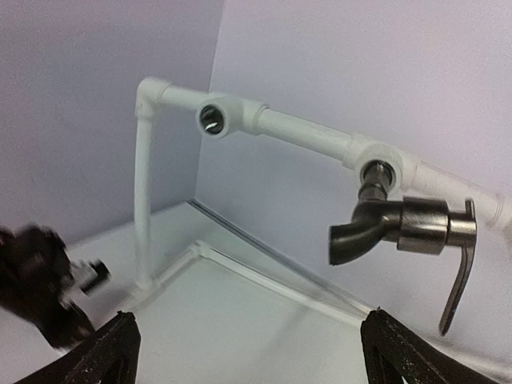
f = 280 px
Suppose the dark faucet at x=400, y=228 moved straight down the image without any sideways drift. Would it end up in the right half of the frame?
yes
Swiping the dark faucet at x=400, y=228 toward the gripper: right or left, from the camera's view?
left
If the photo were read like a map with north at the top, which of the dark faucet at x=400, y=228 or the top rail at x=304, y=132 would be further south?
the dark faucet
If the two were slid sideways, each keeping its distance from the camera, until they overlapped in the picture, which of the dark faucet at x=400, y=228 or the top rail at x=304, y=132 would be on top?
the dark faucet
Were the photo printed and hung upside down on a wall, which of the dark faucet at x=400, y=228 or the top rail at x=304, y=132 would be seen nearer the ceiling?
the dark faucet
